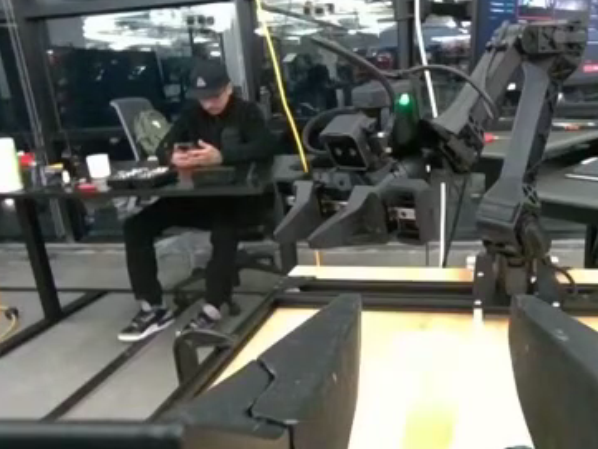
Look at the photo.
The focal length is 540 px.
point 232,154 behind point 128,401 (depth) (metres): 0.39
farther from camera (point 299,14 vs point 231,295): point 299,14
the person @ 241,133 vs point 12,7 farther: point 12,7
